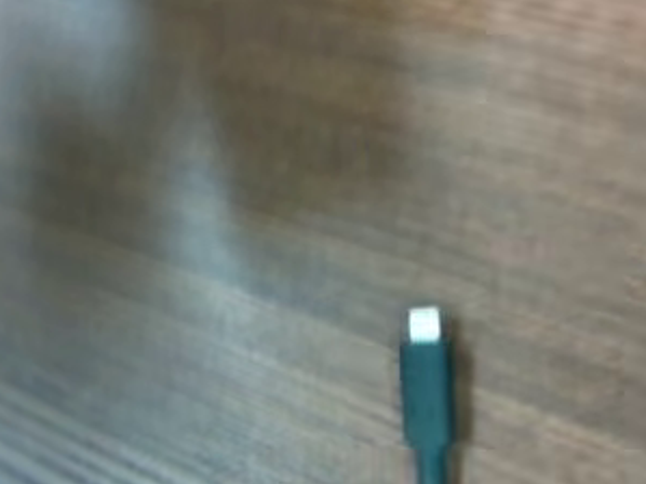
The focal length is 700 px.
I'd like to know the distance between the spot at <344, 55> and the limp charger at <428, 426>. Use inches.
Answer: 3.7 in
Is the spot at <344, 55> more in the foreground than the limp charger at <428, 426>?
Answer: no
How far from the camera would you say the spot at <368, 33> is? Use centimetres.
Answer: 17.8 cm
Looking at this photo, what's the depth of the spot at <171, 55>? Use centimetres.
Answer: 19.5 cm
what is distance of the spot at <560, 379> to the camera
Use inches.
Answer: 5.9 in
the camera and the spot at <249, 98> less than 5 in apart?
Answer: no
